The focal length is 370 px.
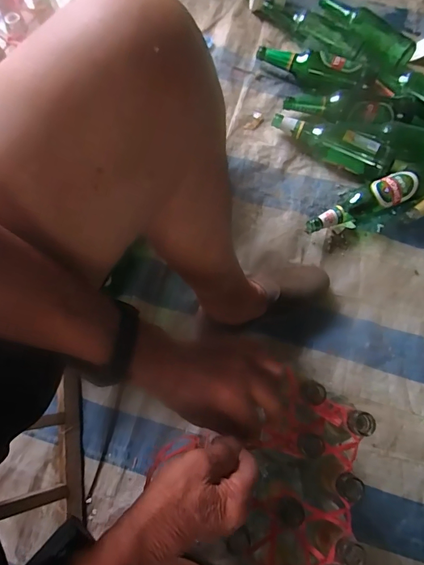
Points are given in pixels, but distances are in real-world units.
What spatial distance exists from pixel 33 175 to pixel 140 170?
78mm

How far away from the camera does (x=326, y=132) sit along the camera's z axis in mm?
824

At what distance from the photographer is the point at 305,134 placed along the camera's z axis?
0.839 metres

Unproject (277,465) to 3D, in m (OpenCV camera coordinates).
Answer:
(0.089, 0.248, 0.481)

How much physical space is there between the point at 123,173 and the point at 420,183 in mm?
709

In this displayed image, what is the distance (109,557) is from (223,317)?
0.416 meters

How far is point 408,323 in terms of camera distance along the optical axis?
0.716 meters

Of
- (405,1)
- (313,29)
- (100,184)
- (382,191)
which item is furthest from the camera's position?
(405,1)

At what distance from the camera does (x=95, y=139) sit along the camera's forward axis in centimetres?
26.5

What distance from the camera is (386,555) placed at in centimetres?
58.0

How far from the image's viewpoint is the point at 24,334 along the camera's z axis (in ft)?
0.934

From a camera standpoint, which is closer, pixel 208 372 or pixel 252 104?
pixel 208 372

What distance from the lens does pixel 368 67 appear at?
0.877 metres

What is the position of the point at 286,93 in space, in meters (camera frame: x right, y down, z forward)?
(0.174, -0.436, 0.904)

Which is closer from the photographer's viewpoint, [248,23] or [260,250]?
[260,250]

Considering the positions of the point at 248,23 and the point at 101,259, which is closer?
the point at 101,259

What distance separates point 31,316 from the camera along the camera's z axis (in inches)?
10.64

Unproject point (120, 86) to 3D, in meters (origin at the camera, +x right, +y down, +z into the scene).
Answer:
(-0.060, -0.127, 0.252)

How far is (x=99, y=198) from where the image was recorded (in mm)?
294

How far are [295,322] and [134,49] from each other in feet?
1.748

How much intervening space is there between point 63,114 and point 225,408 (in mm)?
267

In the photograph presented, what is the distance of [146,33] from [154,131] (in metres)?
0.058

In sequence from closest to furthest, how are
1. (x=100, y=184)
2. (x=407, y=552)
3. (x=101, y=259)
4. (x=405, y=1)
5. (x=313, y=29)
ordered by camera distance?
(x=100, y=184) → (x=101, y=259) → (x=407, y=552) → (x=313, y=29) → (x=405, y=1)
